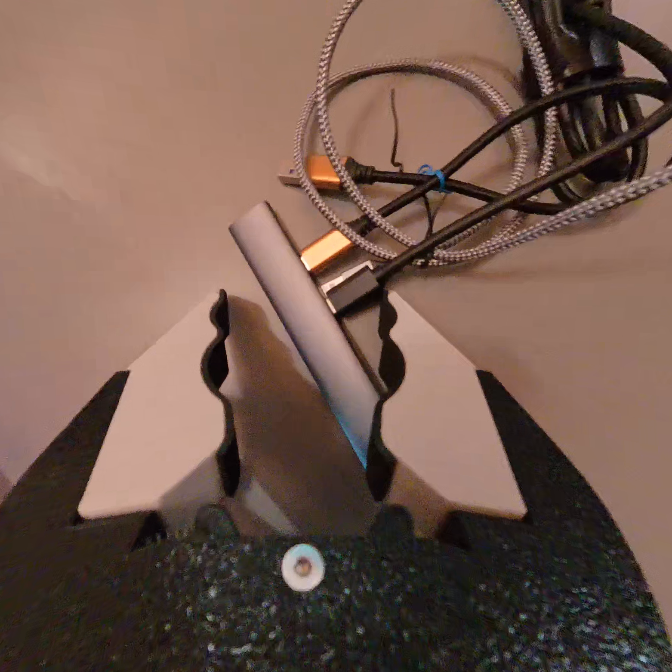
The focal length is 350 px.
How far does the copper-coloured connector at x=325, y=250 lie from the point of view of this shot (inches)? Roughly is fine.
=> 6
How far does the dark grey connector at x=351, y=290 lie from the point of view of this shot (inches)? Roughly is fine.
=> 6
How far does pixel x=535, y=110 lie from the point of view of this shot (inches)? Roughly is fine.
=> 5
